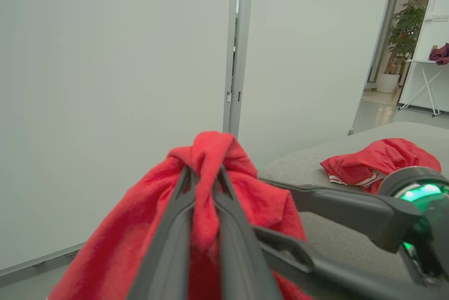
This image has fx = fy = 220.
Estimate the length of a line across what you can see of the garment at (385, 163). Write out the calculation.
Actual size ≈ 22.6 cm
Edges: (332, 182), (423, 150)
Apparent size = √((423 - 332)² + (182 - 150)²) = 96 px
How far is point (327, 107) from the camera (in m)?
1.135
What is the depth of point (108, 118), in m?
0.581
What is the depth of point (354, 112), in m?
1.293
